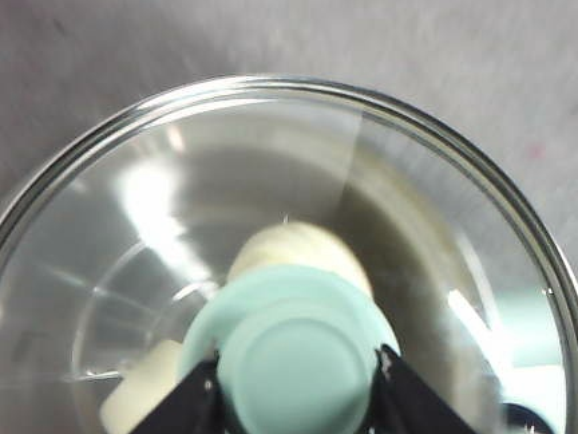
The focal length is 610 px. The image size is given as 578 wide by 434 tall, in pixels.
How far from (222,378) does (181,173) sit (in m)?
0.087

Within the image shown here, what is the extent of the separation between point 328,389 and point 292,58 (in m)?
0.261

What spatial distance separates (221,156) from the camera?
180 mm

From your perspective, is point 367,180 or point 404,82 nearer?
point 367,180

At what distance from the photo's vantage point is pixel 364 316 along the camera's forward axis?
4.66 inches

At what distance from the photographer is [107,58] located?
1.066 ft

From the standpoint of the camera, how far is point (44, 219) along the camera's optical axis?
160mm

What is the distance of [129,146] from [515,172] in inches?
9.72

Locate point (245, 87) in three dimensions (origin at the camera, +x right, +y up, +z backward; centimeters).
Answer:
(-1.2, 3.4, -16.2)

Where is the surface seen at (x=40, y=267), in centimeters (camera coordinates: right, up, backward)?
(-6.6, -1.3, -16.3)

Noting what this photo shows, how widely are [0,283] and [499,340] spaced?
0.444 ft

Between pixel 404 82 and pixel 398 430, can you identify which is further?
pixel 404 82

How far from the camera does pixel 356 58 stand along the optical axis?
34.3cm

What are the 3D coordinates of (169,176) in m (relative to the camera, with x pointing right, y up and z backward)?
(-0.035, 0.012, -0.179)

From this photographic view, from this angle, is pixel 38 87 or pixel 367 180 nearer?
pixel 367 180

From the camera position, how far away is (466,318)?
0.178m

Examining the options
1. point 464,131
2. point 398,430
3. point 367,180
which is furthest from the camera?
point 464,131

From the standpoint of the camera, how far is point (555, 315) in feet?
0.511

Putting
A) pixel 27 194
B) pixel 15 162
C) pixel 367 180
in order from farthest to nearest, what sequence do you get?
pixel 15 162
pixel 367 180
pixel 27 194

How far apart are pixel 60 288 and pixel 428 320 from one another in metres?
0.107

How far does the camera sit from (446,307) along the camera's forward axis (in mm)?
179

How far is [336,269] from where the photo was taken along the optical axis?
19.1 cm

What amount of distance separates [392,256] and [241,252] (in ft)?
0.160
